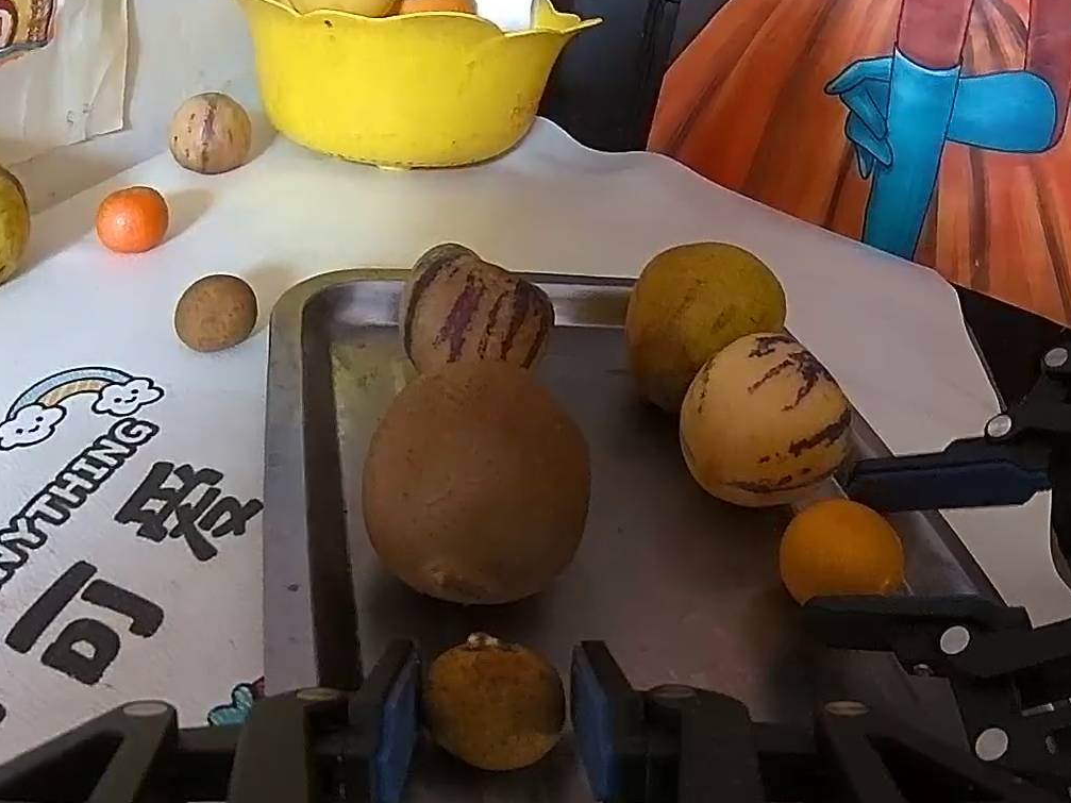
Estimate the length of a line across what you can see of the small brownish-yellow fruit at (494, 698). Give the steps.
Actual size ≈ 2.5 cm
Endpoints: (473, 767), (512, 643)
Size in pixels = √((512 - 473)² + (767 - 643)²) = 130 px
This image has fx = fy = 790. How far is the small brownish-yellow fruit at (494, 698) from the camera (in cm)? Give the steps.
Depth = focal length · actual size / size in pixels = 790 · 2.5 / 130 = 15.2 cm
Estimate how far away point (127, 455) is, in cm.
21.4
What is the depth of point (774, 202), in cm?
73.7
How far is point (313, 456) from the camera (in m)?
0.210
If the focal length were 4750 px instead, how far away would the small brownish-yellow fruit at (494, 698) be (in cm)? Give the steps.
Depth = focal length · actual size / size in pixels = 4750 · 2.5 / 130 = 91.3 cm
